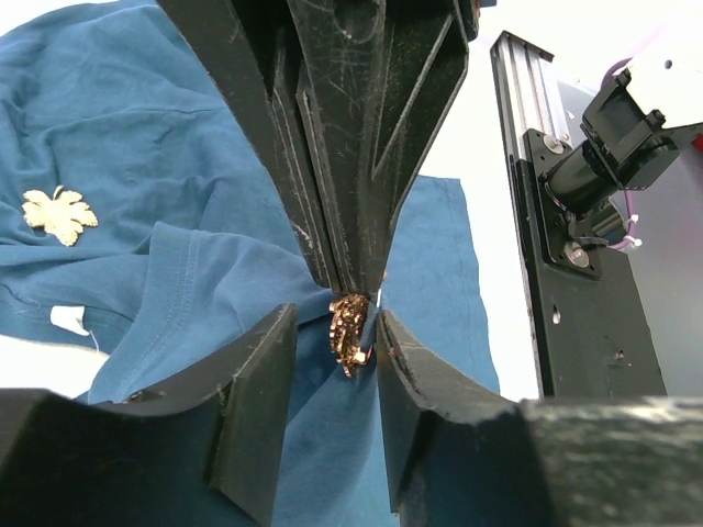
If this photo were mirrored horizontally, on which side of the pale leaf-shaped logo would the gripper appear, left or right?
A. left
B. right
A.
I want a half-size crop that excludes the part of the garment at (113,115). Which half do I discard, left or right?
A. right
B. left
B.
